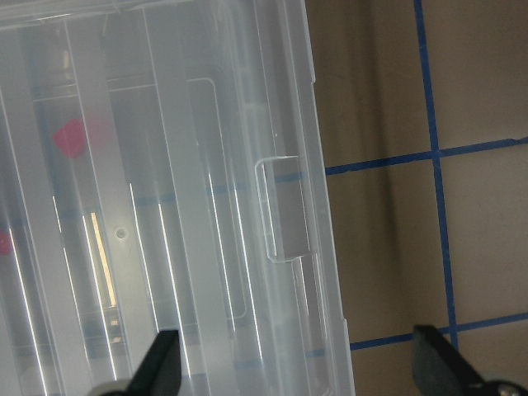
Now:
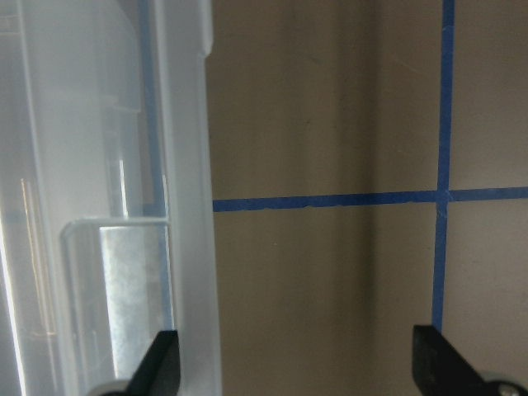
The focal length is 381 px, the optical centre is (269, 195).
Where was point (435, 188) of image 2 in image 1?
[429, 149]
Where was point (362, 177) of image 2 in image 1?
[380, 148]
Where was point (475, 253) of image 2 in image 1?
[463, 190]
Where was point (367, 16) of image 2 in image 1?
[370, 45]
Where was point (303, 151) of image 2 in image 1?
[339, 136]
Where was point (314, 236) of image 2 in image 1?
[353, 191]
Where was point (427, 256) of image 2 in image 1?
[431, 196]
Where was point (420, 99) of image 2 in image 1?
[411, 93]
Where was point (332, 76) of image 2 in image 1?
[352, 85]
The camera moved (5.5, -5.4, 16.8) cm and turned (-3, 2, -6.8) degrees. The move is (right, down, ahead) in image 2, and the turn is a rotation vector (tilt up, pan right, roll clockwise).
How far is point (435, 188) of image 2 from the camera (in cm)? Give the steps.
Match in image 1: (429, 149)
Lens distortion: small
With the camera's turn undone = (429, 149) rotated by (3, -2, 6.8) degrees = (420, 148)
Shift in y = 148 − 188 = -40 px
Pixels from centre = 148 − 195 = -47 px
Depth = (focal length × move down − pixels from centre × move ahead) / shift = (381 × (-5.4) − (-47) × 16.8) / (-40) = (-2057.4 − (-789.6)) / (-40) = -1267.8 / (-40) = 31.7 cm
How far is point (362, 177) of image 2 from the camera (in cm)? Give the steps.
Match in image 1: (380, 148)
Lens distortion: small
With the camera's turn undone = (380, 148) rotated by (3, -2, 6.8) degrees = (372, 141)
Shift in y = 141 − 177 = -36 px
Pixels from centre = 141 − 195 = -54 px
Depth = (focal length × move down − pixels from centre × move ahead) / shift = (381 × (-5.4) − (-54) × 16.8) / (-36) = (-2057.4 − (-907.2)) / (-36) = -1150.2 / (-36) = 32.0 cm
